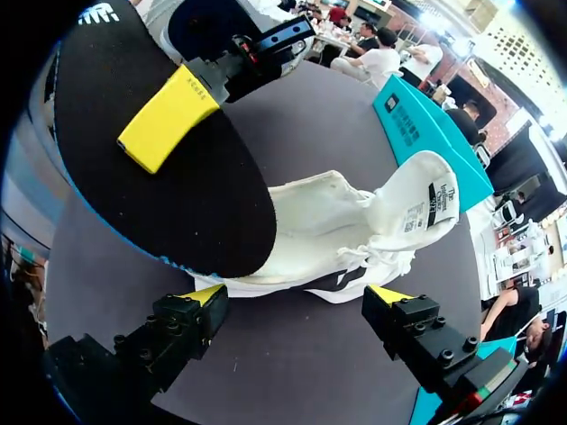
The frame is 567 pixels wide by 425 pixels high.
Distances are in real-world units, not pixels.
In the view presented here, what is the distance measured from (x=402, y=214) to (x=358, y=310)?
14.7 cm

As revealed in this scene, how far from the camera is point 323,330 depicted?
18.6 centimetres

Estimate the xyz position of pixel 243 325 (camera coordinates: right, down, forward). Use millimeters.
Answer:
(-44, 119, 172)

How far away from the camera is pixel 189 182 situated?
0.071 metres

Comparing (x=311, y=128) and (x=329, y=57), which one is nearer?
(x=311, y=128)

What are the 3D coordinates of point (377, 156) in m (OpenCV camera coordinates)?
(0.201, -0.124, 0.363)

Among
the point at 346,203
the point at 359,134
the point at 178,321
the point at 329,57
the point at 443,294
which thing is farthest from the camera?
the point at 329,57

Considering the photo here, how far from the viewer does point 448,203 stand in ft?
0.274

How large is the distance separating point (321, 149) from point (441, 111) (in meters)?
0.578

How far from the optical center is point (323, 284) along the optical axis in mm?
156

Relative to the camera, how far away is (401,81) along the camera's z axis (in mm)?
401

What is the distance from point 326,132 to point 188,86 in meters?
0.339

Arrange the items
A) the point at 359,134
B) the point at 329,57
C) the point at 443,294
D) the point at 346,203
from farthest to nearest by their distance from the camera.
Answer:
1. the point at 329,57
2. the point at 359,134
3. the point at 443,294
4. the point at 346,203

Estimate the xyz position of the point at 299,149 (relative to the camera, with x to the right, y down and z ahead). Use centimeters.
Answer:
(2.6, -10.8, 30.8)

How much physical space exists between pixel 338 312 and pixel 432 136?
1.192ft

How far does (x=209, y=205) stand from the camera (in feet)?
0.255

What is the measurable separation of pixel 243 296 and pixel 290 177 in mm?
175

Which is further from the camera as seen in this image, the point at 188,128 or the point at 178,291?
the point at 178,291

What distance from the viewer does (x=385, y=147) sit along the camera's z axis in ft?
1.290

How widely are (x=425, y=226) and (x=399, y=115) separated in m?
0.426

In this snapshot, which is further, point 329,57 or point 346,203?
point 329,57

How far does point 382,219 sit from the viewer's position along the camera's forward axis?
14.6 cm

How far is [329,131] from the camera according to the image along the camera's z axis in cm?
35.5
